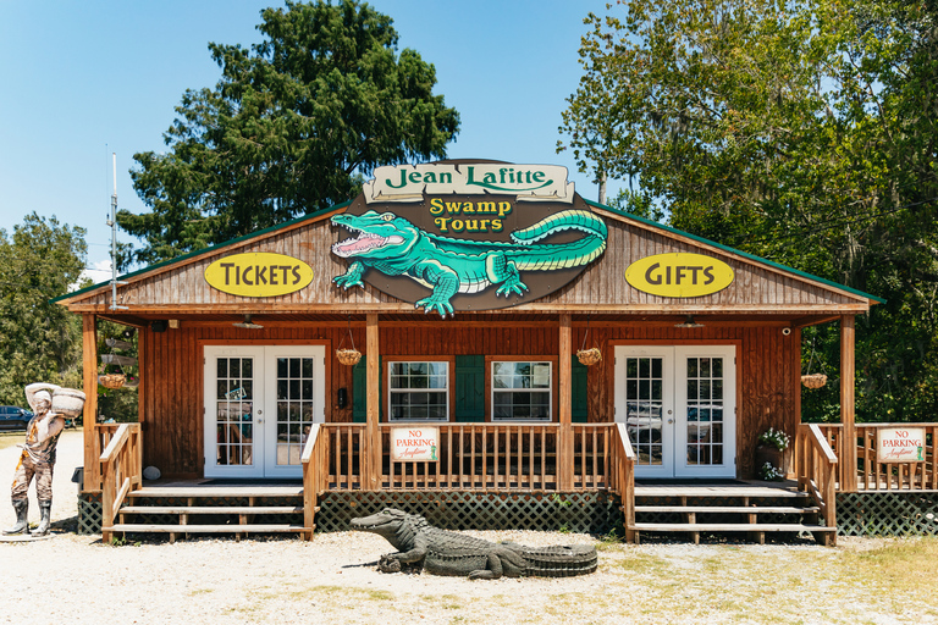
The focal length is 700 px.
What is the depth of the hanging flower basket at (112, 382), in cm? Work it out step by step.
Opposite edges: (97, 380), (126, 380)
True size ≈ 39.4 cm
Apparent size = 126 − 97 = 29 px
Depth = focal length × true size / apparent size = 700 × 39.4 / 29 = 951.0 cm
